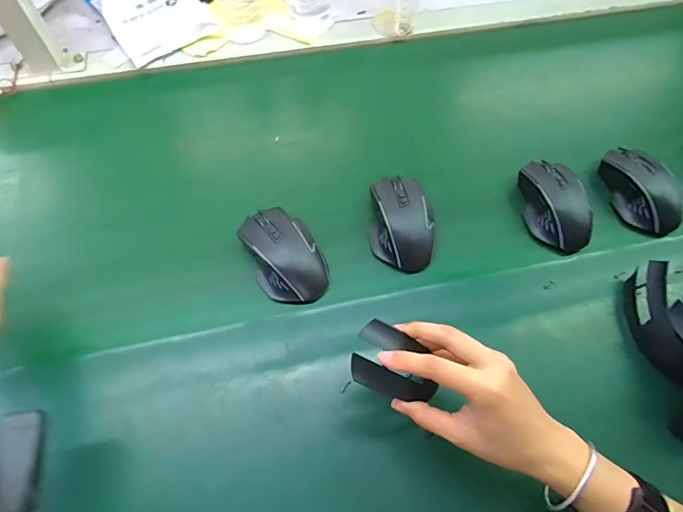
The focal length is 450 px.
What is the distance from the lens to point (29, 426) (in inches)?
13.22

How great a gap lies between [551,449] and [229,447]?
26.6 centimetres

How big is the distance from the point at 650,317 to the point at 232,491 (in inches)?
16.73

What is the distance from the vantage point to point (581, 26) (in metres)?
0.680

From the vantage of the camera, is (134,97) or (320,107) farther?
(320,107)

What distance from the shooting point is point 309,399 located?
1.404 feet

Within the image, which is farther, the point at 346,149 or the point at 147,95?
the point at 346,149

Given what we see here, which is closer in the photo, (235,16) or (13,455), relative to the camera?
(13,455)

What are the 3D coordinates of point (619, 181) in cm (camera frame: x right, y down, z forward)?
(33.3, -8.9, 54.4)

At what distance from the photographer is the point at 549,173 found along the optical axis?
52.9 cm

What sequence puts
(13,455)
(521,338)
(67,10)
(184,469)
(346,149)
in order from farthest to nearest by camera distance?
(346,149), (67,10), (521,338), (184,469), (13,455)

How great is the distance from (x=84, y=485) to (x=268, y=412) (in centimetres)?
17.1

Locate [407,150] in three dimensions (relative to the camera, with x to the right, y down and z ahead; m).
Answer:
(0.124, -0.197, 0.850)

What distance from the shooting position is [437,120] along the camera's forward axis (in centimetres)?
78.8

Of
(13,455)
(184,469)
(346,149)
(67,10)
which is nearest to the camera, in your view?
(13,455)

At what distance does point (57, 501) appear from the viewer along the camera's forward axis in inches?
15.51

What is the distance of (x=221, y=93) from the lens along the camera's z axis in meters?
0.786

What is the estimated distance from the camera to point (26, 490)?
0.318 metres

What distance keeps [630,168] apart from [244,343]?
487mm

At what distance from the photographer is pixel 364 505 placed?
0.397 metres

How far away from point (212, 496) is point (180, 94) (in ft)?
2.076

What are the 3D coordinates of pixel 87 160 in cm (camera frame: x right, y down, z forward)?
(-42.3, -15.9, 75.2)

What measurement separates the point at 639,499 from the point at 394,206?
328mm
